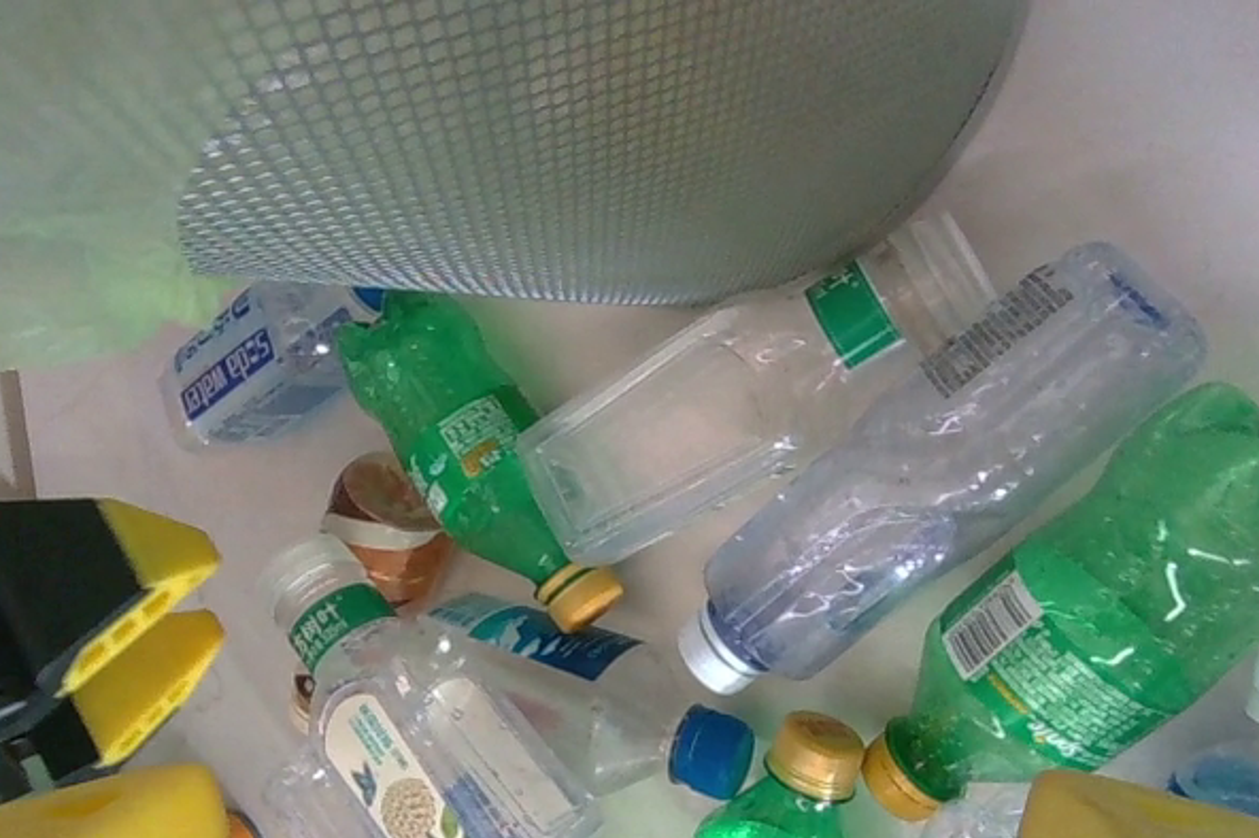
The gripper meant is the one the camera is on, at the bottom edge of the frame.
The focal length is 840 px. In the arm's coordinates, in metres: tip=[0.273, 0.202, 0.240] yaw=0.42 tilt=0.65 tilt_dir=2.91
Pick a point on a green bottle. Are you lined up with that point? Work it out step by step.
Green bottle: pixel (1109, 622)
Spot straight below the gripper: (935, 574)
Error right in the image: about 0.046 m
Error up in the image: about -0.006 m
Image right, in the arm's axes = (cos(yaw), sin(yaw)) = (cos(0.42), sin(0.42)) = (0.913, 0.408)
Image up, in the arm's axes = (-sin(yaw), cos(yaw)) = (-0.408, 0.913)
Move = error right * image right + error up * image up = 0.046 * (0.913, 0.408) + (-0.006) * (-0.408, 0.913) = (0.044, 0.013) m
New position = tip + move = (0.273, 0.202) + (0.044, 0.013) = (0.317, 0.215) m
Length of the move = sqrt(0.044^2 + 0.013^2) = 0.046 m
Lined up (within 0.02 m)? 0.046 >= 0.02, so no
